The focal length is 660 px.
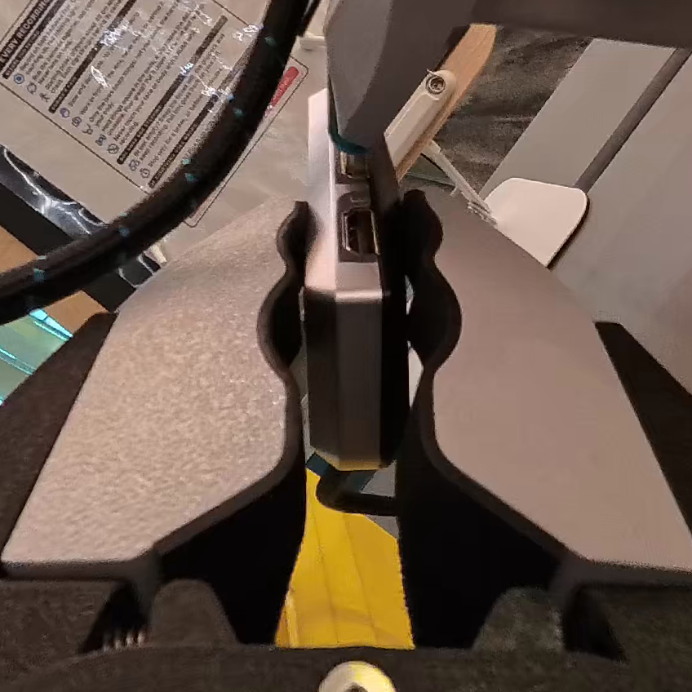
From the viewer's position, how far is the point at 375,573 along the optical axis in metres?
0.352

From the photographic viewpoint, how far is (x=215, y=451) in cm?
7.7

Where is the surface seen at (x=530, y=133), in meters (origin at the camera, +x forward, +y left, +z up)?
(0.583, -0.174, 0.205)

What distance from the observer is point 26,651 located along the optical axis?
0.062 meters

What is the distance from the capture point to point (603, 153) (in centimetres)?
45.0

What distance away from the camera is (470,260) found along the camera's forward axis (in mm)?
105

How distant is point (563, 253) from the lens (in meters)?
0.428

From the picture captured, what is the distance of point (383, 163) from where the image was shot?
4.87 inches

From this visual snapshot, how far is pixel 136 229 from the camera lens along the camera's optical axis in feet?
0.317

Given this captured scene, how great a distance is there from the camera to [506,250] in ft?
0.351
